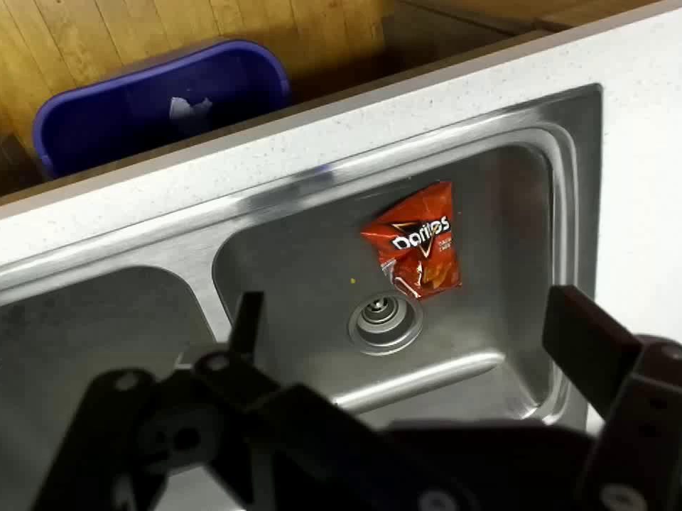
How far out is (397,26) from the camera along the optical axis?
3.539 ft

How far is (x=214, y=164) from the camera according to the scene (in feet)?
1.46

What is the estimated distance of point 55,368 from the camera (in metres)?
0.67

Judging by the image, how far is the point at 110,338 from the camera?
665 mm

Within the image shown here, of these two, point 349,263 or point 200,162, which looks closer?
point 200,162

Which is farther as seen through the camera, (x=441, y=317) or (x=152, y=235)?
(x=441, y=317)

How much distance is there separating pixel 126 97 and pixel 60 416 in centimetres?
59.4

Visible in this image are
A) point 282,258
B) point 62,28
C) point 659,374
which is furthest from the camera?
point 62,28

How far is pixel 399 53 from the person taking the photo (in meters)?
1.11

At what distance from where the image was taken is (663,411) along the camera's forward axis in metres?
0.09

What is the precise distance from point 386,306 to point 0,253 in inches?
19.48

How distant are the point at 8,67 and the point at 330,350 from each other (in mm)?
982

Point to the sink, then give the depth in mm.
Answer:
(204, 287), 510 mm

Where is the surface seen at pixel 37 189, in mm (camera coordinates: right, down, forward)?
(-289, -62, 475)

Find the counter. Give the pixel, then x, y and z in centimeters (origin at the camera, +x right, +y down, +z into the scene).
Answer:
[680,234], at (38.3, -2.4, 61.4)

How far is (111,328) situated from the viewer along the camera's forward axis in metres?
0.66

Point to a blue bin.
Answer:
(148,114)

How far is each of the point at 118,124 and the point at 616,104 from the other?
813 millimetres

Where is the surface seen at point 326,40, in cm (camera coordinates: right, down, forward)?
(-3.6, -51.3, 122.8)

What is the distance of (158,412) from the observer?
0.10 meters
